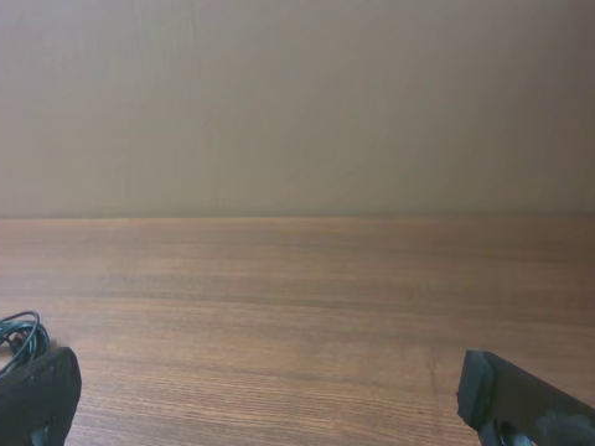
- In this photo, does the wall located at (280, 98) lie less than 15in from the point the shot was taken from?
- No.
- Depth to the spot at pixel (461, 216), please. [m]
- Depth: 0.602m.
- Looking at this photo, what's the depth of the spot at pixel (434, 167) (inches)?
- It's about 23.1in away.
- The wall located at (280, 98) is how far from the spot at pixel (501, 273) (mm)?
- I'd say 361mm.
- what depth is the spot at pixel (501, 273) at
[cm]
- Maybe 46.3cm.
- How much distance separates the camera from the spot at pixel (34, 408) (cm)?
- That's 7.4cm.
